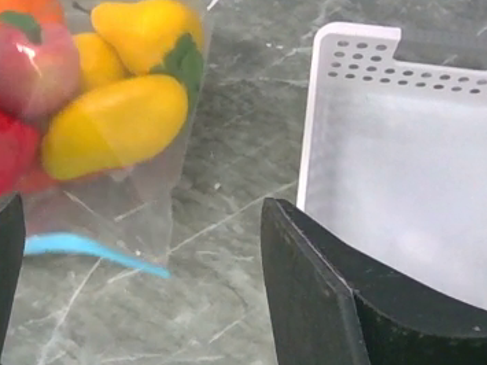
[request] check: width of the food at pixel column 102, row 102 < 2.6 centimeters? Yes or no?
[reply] no
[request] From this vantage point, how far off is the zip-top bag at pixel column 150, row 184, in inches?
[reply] 19.0 inches
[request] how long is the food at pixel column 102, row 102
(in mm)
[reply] 111 millimeters
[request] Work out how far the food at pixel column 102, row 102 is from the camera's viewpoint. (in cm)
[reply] 42.8 centimeters
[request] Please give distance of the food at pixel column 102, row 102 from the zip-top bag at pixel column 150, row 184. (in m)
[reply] 0.090 meters
